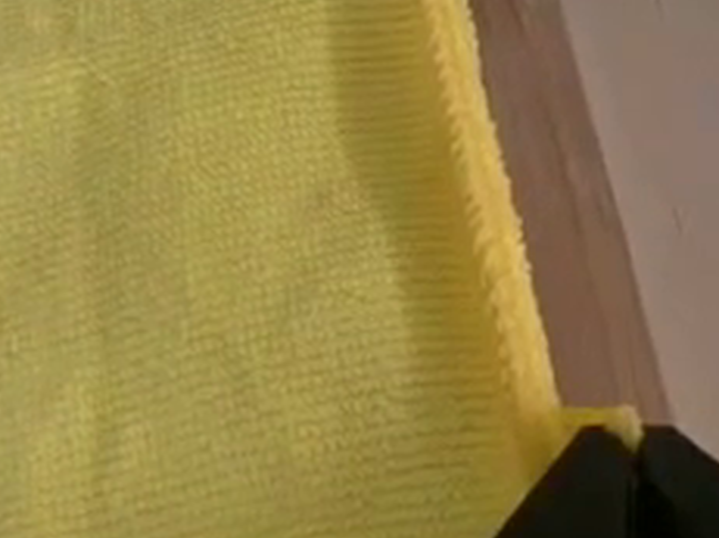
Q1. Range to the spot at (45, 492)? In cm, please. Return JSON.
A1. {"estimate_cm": 14.4}

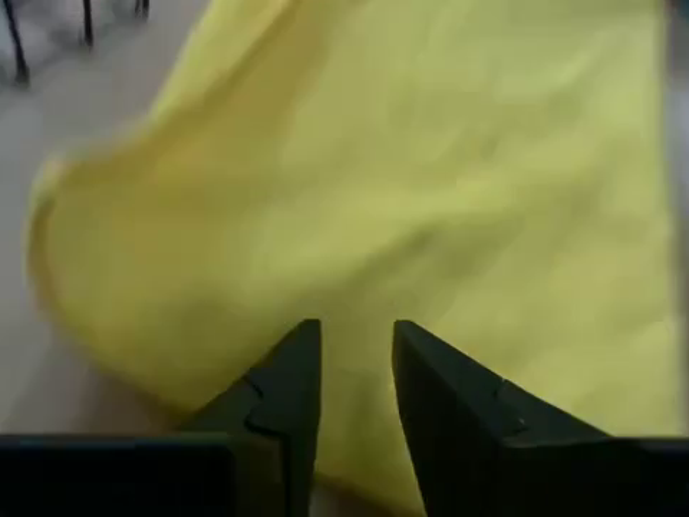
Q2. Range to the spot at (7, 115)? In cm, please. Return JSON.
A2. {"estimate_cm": 12.9}

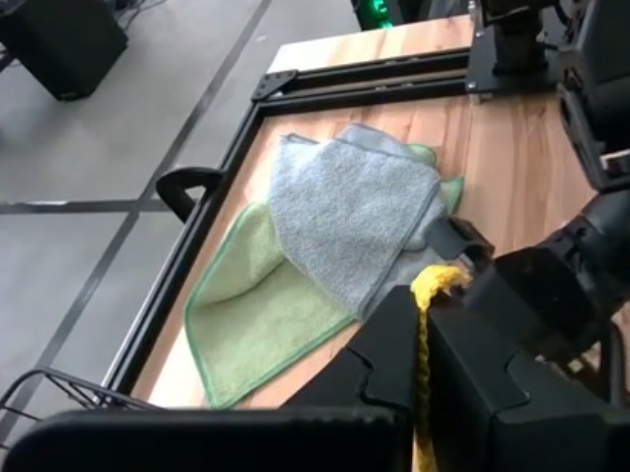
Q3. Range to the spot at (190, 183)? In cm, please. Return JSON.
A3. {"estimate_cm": 66.8}

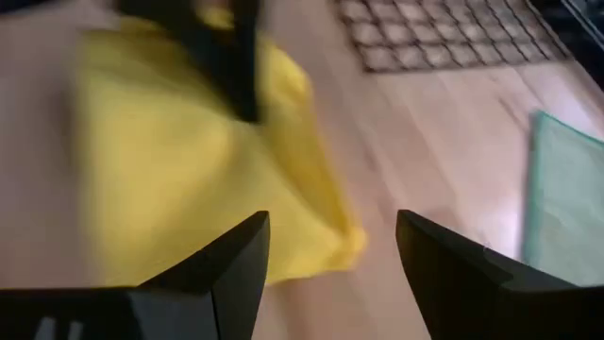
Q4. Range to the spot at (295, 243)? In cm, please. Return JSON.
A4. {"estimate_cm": 15.4}

